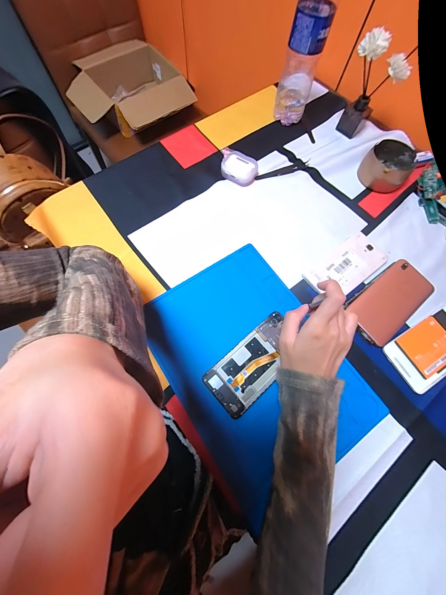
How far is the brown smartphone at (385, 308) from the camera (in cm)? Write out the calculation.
Opposite edges: (360, 331), (419, 272)
True size across the view ≈ 13.4 cm
Size in pixels = √((419 - 360)² + (331 - 272)²) = 83 px
Focal length ≈ 230 px
Distance from the camera = focal length · true size / size in pixels = 230 · 13.4 / 83 = 37.1 cm
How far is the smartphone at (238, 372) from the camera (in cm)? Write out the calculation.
Opposite edges: (206, 387), (283, 317)
True size across the view ≈ 14.7 cm
Size in pixels = √((283 - 206)² + (387 - 317)²) = 104 px
Distance from the camera = focal length · true size / size in pixels = 230 · 14.7 / 104 = 32.5 cm
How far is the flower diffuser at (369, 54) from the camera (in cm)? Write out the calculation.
Opposite edges: (404, 53), (335, 129)
True size across the view ≈ 19.3 cm
Size in pixels = √((404 - 335)² + (129 - 53)²) = 103 px
Distance from the camera = focal length · true size / size in pixels = 230 · 19.3 / 103 = 43.1 cm
